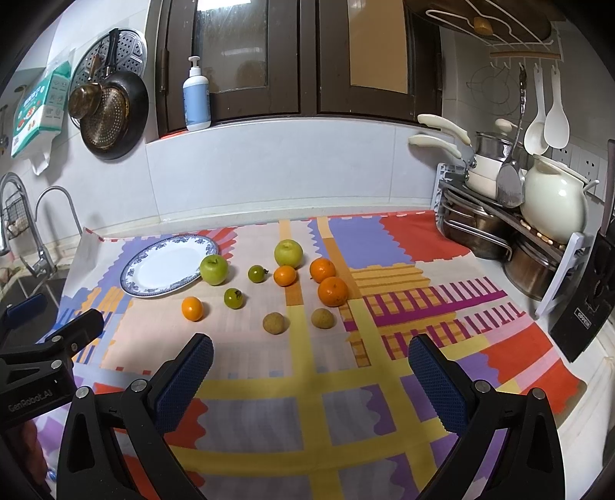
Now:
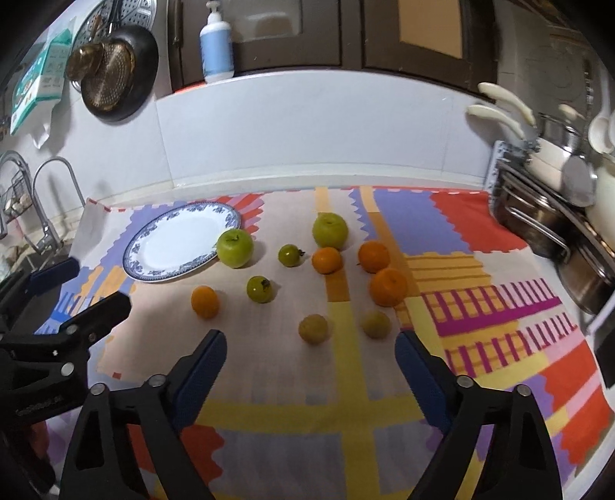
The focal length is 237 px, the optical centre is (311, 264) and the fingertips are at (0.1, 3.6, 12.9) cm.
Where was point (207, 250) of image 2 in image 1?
[192, 272]
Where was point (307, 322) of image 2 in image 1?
[268, 318]
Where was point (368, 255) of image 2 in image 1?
[316, 270]
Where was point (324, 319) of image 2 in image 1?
[282, 315]
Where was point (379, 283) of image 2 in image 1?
[323, 288]
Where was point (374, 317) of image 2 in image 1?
[322, 315]
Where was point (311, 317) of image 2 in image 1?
[271, 314]
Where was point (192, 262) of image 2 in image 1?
[180, 282]
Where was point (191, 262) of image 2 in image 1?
[179, 282]
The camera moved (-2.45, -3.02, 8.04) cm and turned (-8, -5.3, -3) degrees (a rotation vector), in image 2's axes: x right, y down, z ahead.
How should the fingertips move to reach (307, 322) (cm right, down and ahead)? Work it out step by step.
Match in image 1: (268, 318)
Lens distortion: small
With the camera's turn undone = (268, 318) rotated by (8, 5.3, 3) degrees = (289, 282)
Parallax in y = 282 - 322 = -40 px
Pixels from centre = 282 - 264 = 18 px
Depth = (focal length * move down - pixels from centre * move ahead) / parallax = (237 * (-3.02) - 18 * 8.04) / (-40) = (-715.74 - 144.72) / (-40) = -860.46 / (-40) = 21.5 cm
Right of the camera = (x - centre x) * depth / focal length = (307 - 311) * 21.5 / 237 = -0.4 cm
Down from the camera = (y - centre y) * depth / focal length = (322 - 264) * 21.5 / 237 = 5.3 cm
Offset = (right, down, depth) - fingertips = (-0.4, 5.3, 21.5) - (0.1, 3.6, 12.9) = (-0.5, 1.7, 8.6) cm
Between the fingers? no
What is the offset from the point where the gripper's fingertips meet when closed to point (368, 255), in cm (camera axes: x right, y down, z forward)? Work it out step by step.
Match in image 1: (316, 270)
Lens distortion: small
With the camera's turn undone = (316, 270) rotated by (8, 5.3, 3) degrees = (339, 238)
Parallax in x = 339 - 368 = -29 px
Pixels from centre = 339 - 311 = 28 px
Depth = (focal length * move right - pixels from centre * move ahead) / parallax = (237 * (-2.45) - 28 * 8.04) / (-29) = (-580.65 - 225.12) / (-29) = -805.77 / (-29) = 27.8 cm
Right of the camera = (x - centre x) * depth / focal length = (368 - 311) * 27.8 / 237 = 6.7 cm
Down from the camera = (y - centre y) * depth / focal length = (255 - 264) * 27.8 / 237 = -1.1 cm
Offset = (right, down, depth) - fingertips = (6.7, -1.1, 27.8) - (0.1, 3.6, 12.9) = (6.6, -4.7, 14.9) cm
Between the fingers? no
